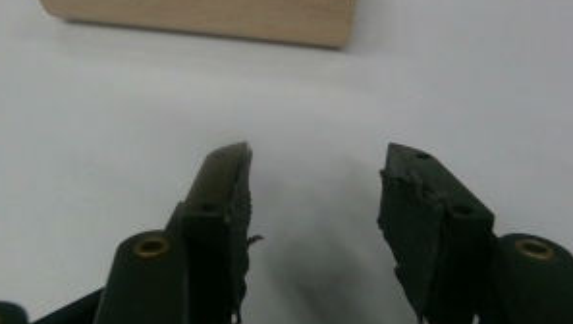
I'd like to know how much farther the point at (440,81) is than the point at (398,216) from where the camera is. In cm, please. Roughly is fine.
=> 7
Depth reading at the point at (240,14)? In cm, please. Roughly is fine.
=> 15
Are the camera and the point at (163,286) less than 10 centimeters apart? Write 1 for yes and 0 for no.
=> 1
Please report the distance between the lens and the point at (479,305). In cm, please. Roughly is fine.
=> 7
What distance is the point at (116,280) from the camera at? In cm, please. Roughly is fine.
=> 6
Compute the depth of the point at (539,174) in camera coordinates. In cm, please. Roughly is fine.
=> 14
